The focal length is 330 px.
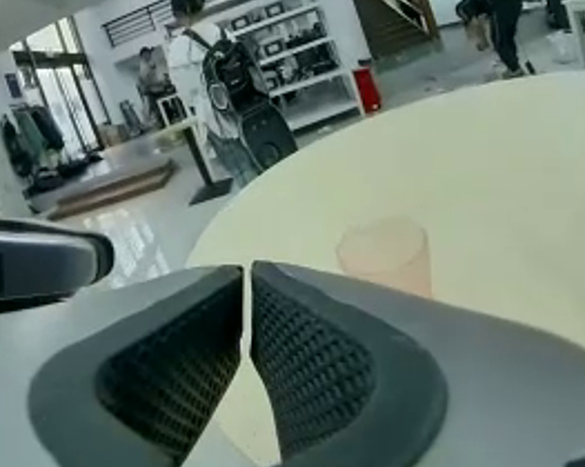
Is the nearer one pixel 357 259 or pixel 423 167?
pixel 357 259

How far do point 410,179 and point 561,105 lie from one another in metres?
0.374

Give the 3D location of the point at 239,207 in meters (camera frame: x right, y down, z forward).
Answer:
(-0.112, -0.051, 0.724)

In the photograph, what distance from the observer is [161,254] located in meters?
2.372

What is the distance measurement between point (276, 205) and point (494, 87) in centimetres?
68.8

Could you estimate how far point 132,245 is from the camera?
2.619 metres

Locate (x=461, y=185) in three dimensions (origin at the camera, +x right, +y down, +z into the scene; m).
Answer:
(0.269, -0.061, 0.522)

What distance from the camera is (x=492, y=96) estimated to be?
2.512 ft

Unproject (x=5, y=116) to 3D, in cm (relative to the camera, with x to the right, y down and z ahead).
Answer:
(-412.6, -131.9, 364.8)

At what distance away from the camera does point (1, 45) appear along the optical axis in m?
3.021

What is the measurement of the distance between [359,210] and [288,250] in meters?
0.136

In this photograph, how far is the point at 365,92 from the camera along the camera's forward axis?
3504 mm

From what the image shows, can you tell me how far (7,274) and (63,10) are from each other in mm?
4766

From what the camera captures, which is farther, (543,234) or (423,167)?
(423,167)

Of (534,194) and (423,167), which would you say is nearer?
(534,194)

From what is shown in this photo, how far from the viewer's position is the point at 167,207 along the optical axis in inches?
120.71

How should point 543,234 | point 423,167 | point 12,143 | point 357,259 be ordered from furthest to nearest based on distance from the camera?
point 12,143 > point 423,167 > point 543,234 > point 357,259

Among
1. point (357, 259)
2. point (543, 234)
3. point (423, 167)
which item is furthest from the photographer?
point (423, 167)

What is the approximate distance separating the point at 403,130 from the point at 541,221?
489 mm

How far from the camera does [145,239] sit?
8.764ft

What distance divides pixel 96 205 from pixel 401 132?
379.6cm

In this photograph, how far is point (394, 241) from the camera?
0.298 m

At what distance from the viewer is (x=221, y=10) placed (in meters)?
3.082
